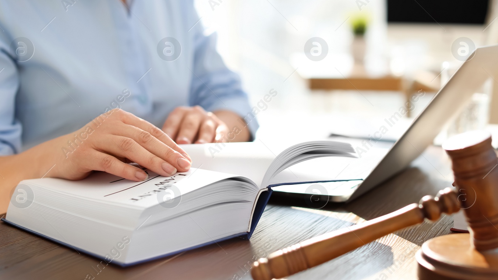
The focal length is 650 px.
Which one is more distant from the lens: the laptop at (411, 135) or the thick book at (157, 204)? The laptop
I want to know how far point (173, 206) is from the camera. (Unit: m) 0.577 m
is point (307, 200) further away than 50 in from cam Nope
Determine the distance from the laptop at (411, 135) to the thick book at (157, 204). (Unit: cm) 30.6 cm
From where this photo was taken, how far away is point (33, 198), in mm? 648 mm
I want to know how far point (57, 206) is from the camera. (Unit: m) 0.621 m
